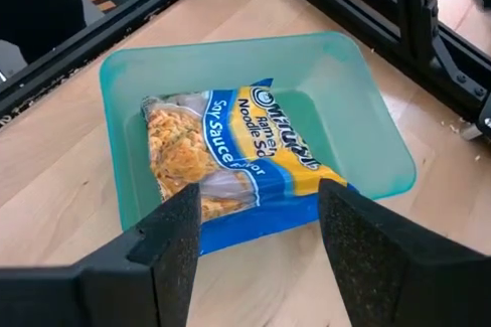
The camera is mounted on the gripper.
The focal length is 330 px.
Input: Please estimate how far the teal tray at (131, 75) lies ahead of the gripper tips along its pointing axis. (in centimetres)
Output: 16.5 centimetres in the pointing direction.
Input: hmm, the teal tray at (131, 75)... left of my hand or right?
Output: Hmm, left.
